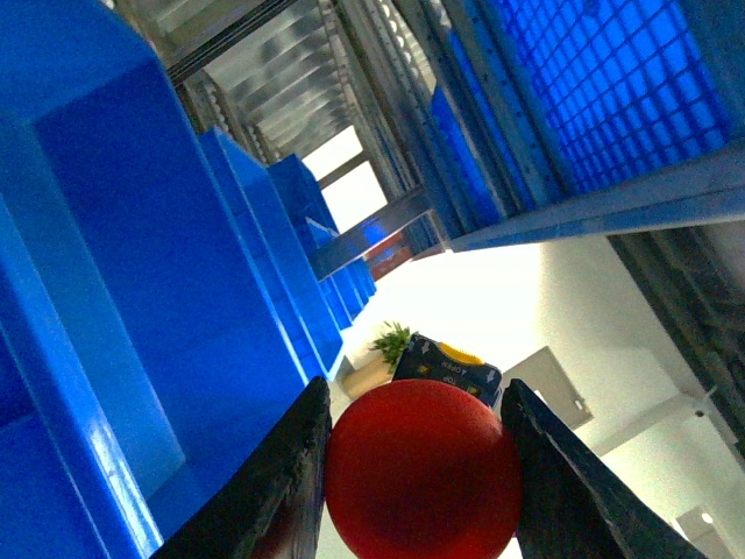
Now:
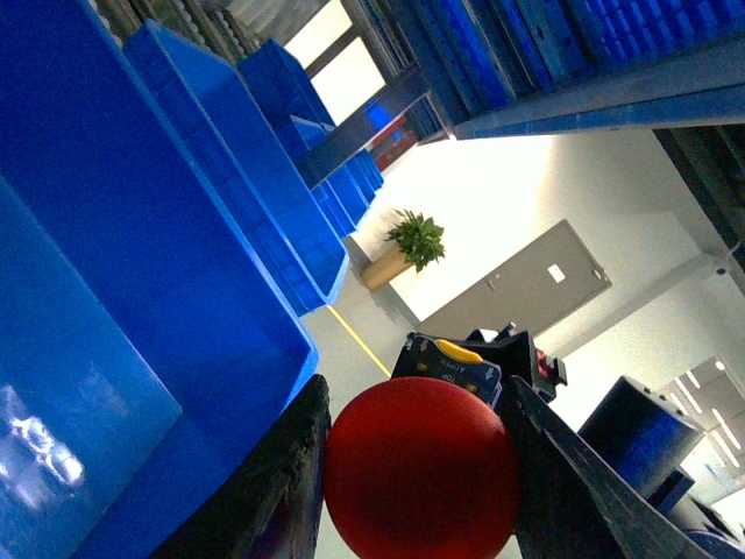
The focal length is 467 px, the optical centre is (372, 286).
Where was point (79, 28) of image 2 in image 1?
[174, 127]
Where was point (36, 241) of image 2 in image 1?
[94, 285]
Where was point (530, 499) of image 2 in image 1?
on the gripper
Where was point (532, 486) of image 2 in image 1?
on the gripper
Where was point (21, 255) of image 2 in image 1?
[82, 294]
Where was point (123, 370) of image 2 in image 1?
[143, 410]
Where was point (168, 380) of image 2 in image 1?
[178, 427]
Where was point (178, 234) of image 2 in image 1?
[216, 294]
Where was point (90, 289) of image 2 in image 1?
[127, 333]
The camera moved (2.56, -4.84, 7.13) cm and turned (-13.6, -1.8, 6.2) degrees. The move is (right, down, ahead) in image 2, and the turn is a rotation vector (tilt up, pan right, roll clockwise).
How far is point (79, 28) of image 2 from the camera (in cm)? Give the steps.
Same point in image 1: (174, 127)
Lens distortion: small
Without the rotation = (174, 127) rotated by (13.6, 1.8, -6.2) degrees = (146, 19)
Disparity in x = 146 − 79 = 67 px
Pixels from centre = 146 − 372 = -226 px
Depth = (focal length × move right − pixels from centre × move ahead) / disparity = (467 × 2.56 − (-226) × 7.13) / 67 = (1195.52 − (-1611.38)) / 67 = 2806.9 / 67 = 41.9 cm
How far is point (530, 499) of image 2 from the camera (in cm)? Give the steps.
Same point in image 1: it moves with the camera, so can't triangulate
Depth ≈ 8.5 cm
